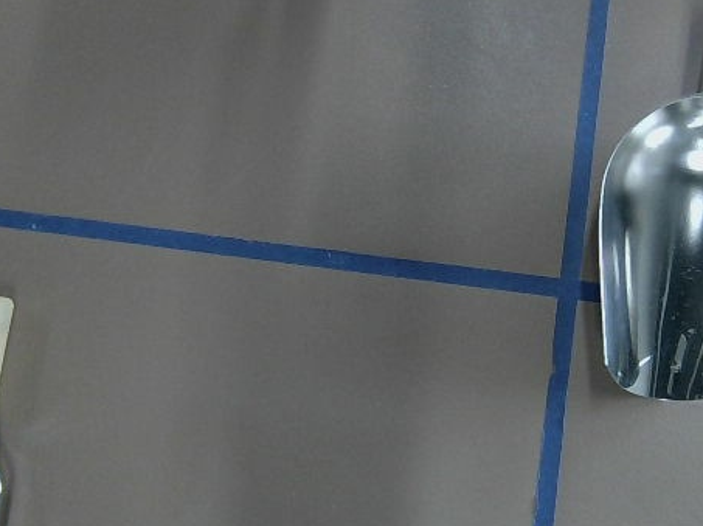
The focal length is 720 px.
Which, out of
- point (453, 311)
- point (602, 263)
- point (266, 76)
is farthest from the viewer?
point (266, 76)

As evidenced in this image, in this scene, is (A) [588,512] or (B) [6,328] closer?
(A) [588,512]

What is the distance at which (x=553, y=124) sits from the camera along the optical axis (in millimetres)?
376

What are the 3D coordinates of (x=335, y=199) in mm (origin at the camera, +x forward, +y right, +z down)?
(386, -8, -34)

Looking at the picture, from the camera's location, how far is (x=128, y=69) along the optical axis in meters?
0.408

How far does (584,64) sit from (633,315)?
13.9 cm

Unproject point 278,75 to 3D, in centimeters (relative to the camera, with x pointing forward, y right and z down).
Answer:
(39.7, -4.0, -10.3)

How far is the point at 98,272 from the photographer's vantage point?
1.299 feet

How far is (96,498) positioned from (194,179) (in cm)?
17.4

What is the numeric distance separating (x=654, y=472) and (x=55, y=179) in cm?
35.2

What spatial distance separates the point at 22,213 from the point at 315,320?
17.2cm

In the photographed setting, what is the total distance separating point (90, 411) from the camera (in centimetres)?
38.7

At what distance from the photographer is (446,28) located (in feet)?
1.278

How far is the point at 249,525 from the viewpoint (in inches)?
14.61

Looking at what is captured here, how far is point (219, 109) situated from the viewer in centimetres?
39.9

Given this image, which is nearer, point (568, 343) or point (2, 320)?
point (568, 343)

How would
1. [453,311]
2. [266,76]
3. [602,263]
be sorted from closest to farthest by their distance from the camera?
[602,263], [453,311], [266,76]

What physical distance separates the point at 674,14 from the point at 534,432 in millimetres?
237

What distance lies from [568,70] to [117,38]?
0.824 feet

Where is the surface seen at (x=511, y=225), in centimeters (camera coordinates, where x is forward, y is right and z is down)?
(37.3, 8.4, -2.0)

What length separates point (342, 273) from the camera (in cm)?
38.1

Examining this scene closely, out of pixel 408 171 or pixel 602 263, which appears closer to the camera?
pixel 602 263

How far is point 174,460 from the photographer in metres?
0.379
